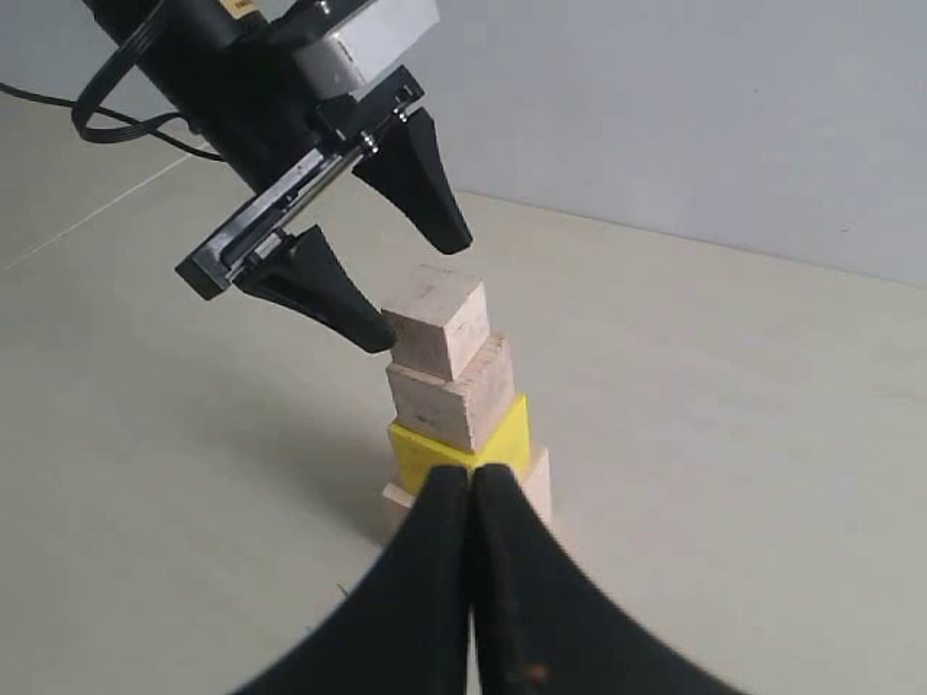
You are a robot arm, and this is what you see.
Any idea how wide the smallest pale bare-wood cube near (439, 317) is?
0.059 m

What is the distance between the camera and the smallest pale bare-wood cube near (439, 317)?
0.348 m

Depth to the small cube near (458, 413), please.
0.373 m

